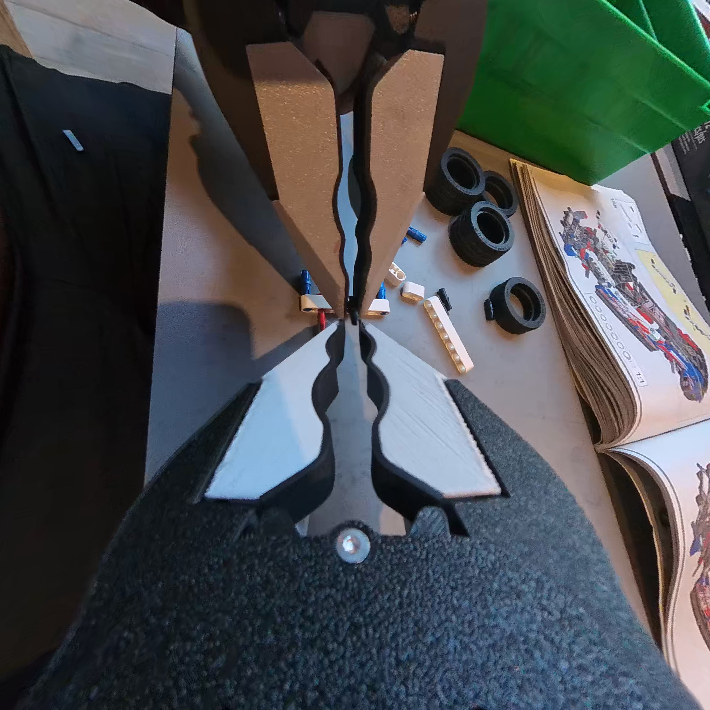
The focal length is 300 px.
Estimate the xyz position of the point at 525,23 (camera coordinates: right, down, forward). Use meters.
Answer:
(0.108, -0.211, 0.190)

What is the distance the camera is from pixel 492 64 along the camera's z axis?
8.38 inches

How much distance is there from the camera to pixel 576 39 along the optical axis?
0.647 feet

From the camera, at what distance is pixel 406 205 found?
0.122m

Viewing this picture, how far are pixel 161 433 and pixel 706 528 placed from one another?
34.8 centimetres

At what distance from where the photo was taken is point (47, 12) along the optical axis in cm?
83.7

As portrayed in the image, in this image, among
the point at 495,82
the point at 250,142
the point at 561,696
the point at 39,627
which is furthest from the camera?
the point at 495,82

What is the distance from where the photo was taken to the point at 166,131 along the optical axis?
275mm

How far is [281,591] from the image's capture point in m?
0.046

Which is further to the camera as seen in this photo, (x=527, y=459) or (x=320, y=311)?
(x=320, y=311)

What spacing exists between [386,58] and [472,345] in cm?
16.1

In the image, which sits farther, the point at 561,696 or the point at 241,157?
the point at 241,157

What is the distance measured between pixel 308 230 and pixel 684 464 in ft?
0.971

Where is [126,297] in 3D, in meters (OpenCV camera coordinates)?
(-0.179, -0.045, 0.234)

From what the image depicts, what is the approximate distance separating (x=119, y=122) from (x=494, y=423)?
36.7 centimetres

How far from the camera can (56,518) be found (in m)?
0.171

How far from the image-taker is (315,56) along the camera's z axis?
10.3cm
